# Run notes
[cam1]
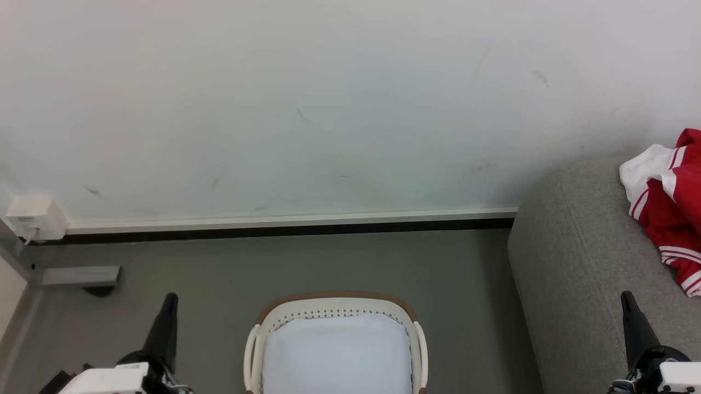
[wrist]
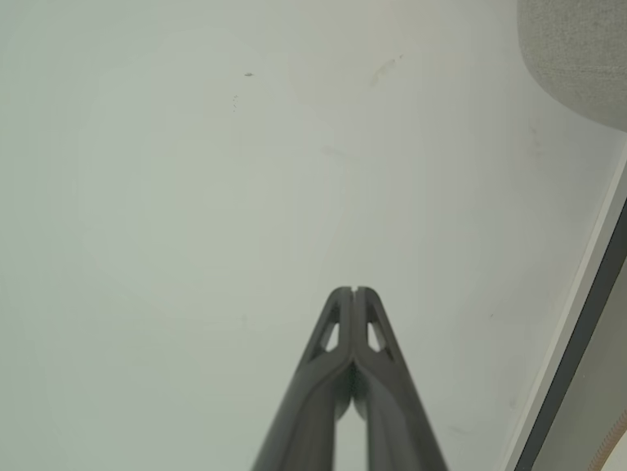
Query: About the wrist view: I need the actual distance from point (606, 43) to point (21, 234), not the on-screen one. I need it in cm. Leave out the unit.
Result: 70.9
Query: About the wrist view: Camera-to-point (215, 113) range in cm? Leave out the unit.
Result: 53.3
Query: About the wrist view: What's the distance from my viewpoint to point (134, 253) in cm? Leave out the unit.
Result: 60.8
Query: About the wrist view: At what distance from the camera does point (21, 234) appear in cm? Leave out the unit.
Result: 59.9
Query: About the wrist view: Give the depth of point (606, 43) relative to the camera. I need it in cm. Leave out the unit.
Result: 23.2
